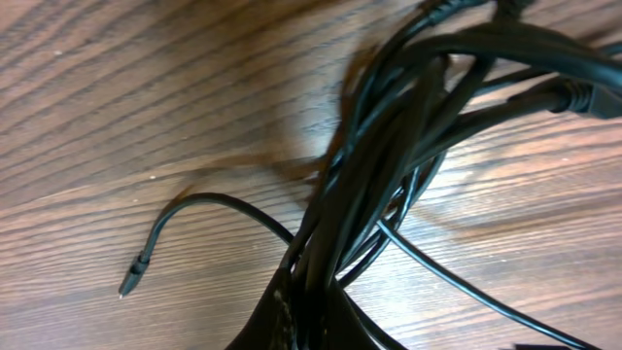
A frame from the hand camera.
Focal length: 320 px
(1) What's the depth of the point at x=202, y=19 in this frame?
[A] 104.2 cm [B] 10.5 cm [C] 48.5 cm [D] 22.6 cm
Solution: [B]
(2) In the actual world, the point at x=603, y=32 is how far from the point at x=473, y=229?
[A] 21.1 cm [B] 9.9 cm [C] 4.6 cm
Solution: [B]
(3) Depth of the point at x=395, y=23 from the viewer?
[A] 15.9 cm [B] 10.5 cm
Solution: [B]
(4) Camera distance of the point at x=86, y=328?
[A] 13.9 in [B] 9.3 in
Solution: [B]
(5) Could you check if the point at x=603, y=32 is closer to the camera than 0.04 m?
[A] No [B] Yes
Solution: [A]
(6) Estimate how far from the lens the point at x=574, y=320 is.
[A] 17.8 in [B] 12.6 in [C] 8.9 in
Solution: [C]
